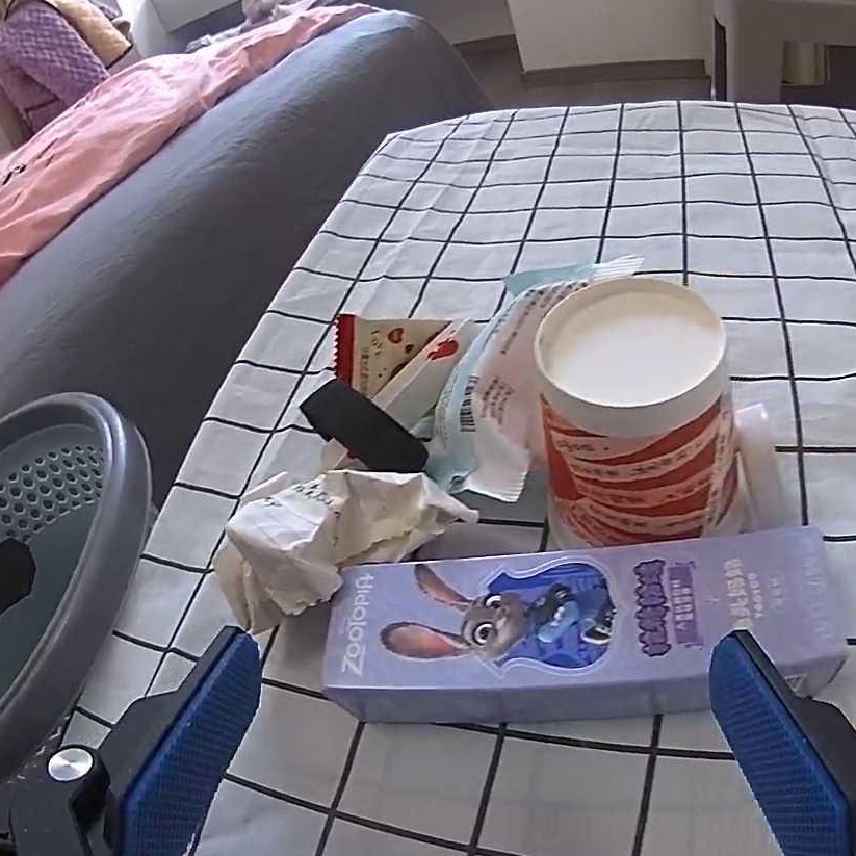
Q: If this photo were printed on thin paper and viewed from the front, which side would the purple rabbit-print box at 592,633 be on, right or left?
A: Right.
Q: Should the operator aim the camera further left or right to frame the red-and-white paper cup in the middle?
A: Right.
Q: Say someone nudges the red-and-white paper cup straight toward the middle of the picture. Would it slide right or left?
A: Left.
